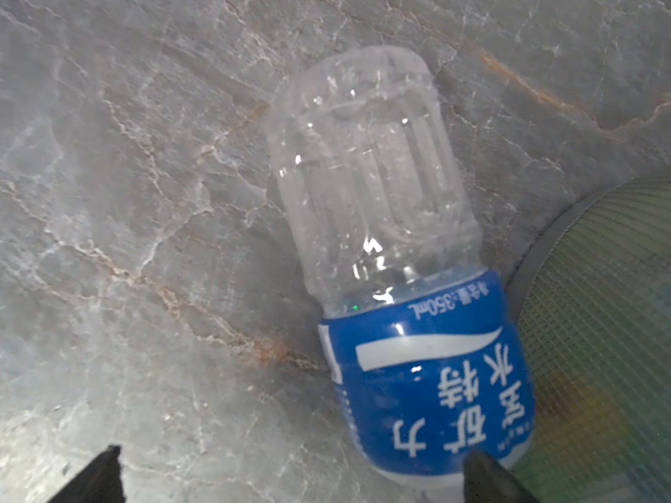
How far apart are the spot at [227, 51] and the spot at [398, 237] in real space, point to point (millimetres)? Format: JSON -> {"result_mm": 118}
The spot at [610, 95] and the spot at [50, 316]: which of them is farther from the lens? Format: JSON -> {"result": "spot at [610, 95]"}
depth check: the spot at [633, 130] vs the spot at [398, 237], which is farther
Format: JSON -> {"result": "spot at [633, 130]"}
